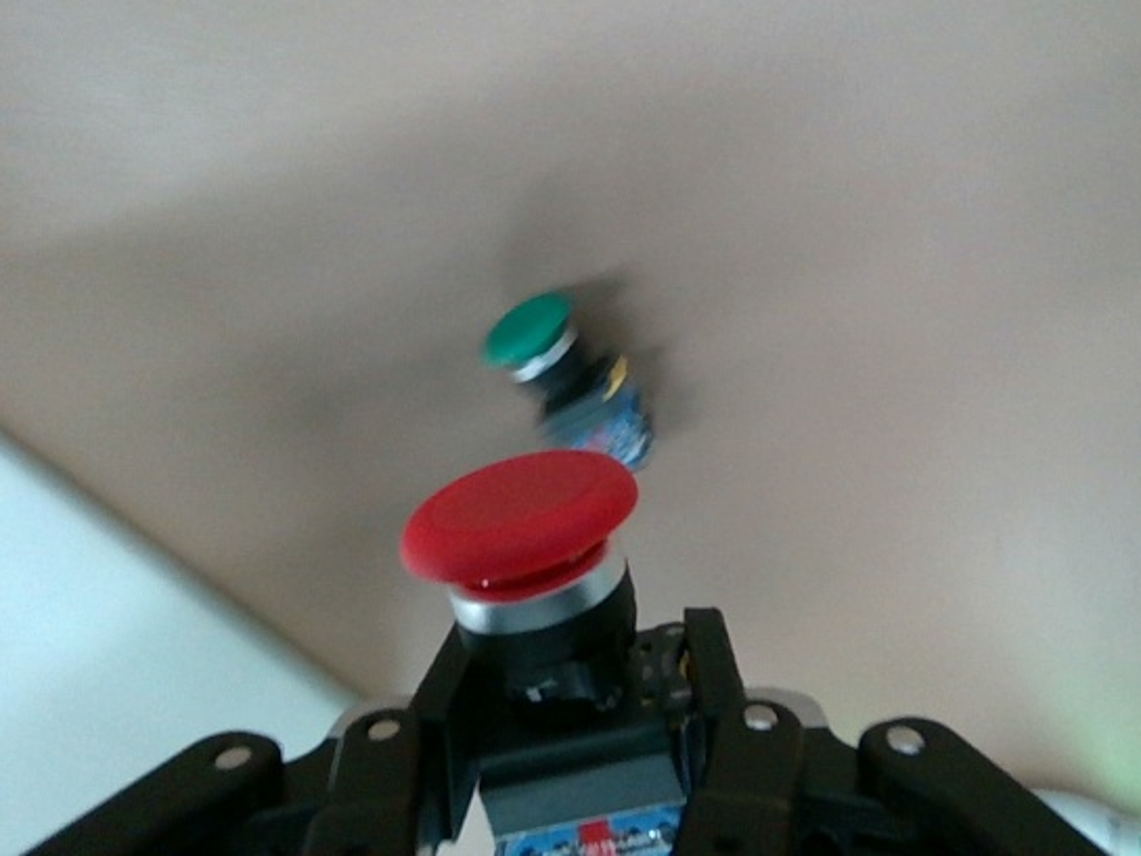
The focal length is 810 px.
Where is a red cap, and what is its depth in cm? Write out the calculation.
Location: (518, 526)
Edge pixels: (408, 569), (636, 483)
Size in pixels = √((636 − 408)² + (569 − 483)²) = 244 px
Real size ≈ 3.8 cm
Distance = focal length × real size ÷ size in pixels = 810 × 3.8 ÷ 244 = 12.6 cm
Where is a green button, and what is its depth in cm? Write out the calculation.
Location: (532, 327)
Edge pixels: (484, 354), (570, 306)
Size in pixels = √((570 − 484)² + (354 − 306)²) = 98 px
Real size ≈ 3.9 cm
Distance = focal length × real size ÷ size in pixels = 810 × 3.9 ÷ 98 = 32.2 cm
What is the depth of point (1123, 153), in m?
0.30
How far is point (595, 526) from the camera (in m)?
0.12
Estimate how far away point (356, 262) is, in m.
0.34
